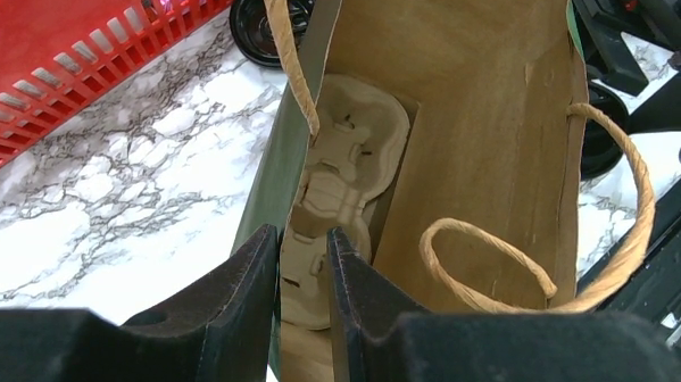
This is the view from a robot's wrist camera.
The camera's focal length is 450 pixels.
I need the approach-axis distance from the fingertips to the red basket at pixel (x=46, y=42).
17.6 cm
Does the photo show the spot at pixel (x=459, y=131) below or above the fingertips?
Above
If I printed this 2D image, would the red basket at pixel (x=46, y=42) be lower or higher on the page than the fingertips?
Higher
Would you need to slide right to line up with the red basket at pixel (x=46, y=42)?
Nope
